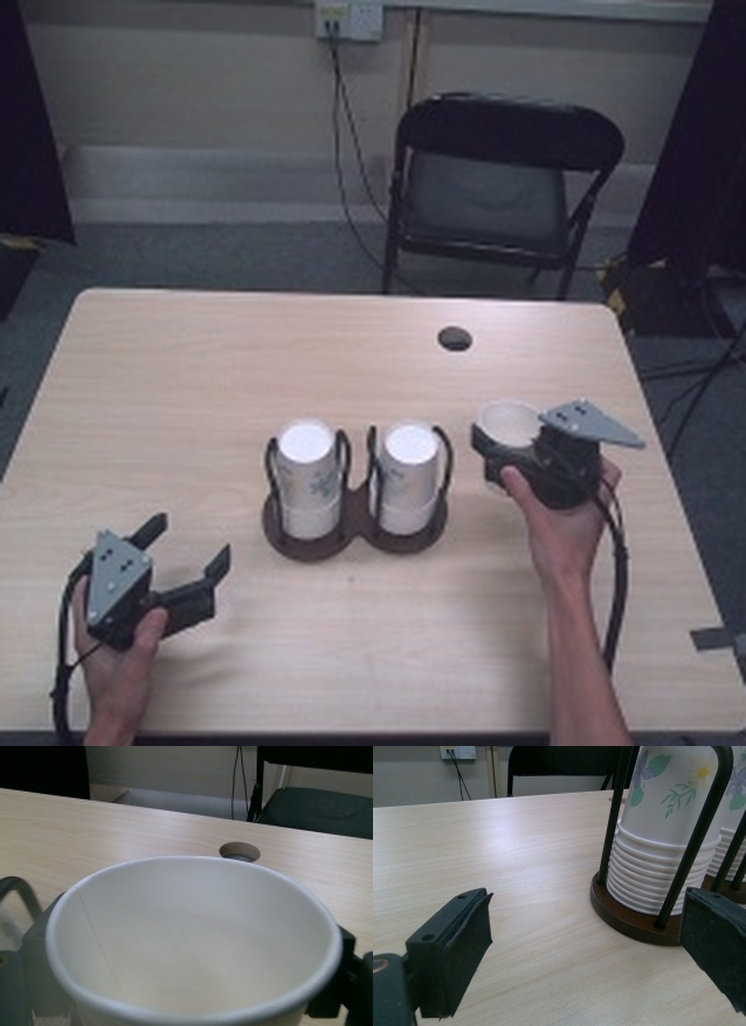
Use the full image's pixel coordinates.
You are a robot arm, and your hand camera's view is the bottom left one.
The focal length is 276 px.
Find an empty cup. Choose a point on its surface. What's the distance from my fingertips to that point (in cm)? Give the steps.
Where the fingertips would meet: pixel (173, 904), depth ≈ 11.2 cm
Empty cup: pixel (193, 946), depth ≈ 11.0 cm
Ahead = object depth - fingertip depth = 11.0 - 11.2 = -0.2 cm
Right of the fingertips ≈ 0.8 cm
Down from the fingertips ≈ 1.7 cm
Distance = sqrt(ahead^2 + right^2 + down^2) = sqrt((-0.2)^2 + 0.8^2 + 1.7^2) = 1.9 cm
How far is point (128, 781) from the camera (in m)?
1.622
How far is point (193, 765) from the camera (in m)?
1.409
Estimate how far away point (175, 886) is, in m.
0.102
